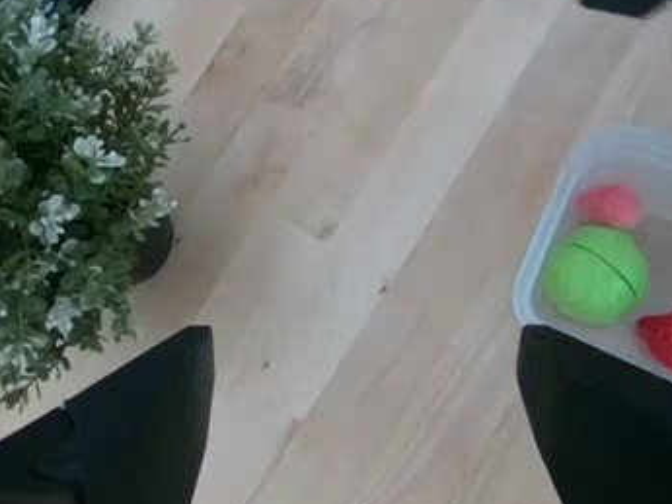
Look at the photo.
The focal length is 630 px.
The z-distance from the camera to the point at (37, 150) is 25.8 cm.
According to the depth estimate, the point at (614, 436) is 7.9 cm from the camera.
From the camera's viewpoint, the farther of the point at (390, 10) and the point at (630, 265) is the point at (390, 10).
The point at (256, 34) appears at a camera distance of 43.2 cm.
